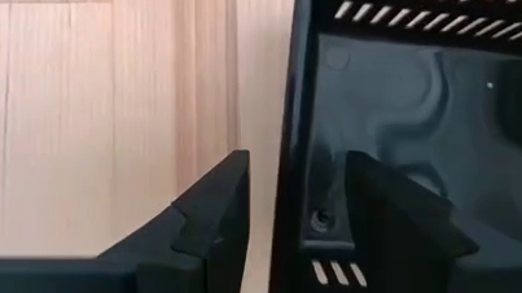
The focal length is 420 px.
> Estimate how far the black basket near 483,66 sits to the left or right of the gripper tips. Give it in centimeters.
7.6 right
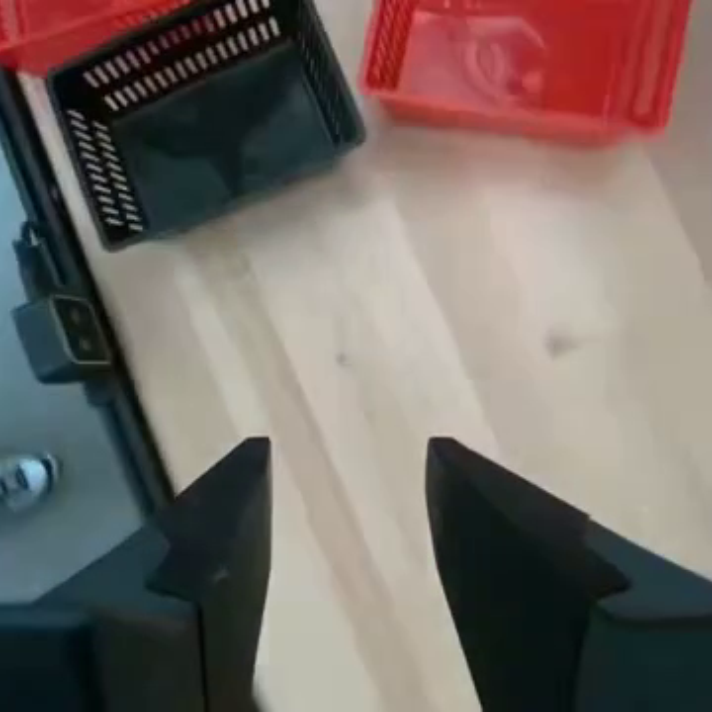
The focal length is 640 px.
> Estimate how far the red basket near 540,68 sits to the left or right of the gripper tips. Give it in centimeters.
12.9 right
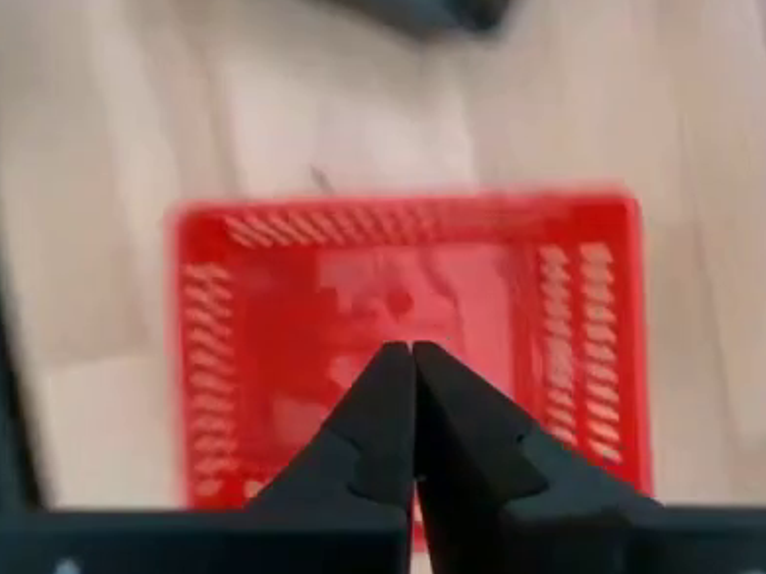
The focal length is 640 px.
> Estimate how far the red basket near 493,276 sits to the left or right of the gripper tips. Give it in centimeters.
4.8 right
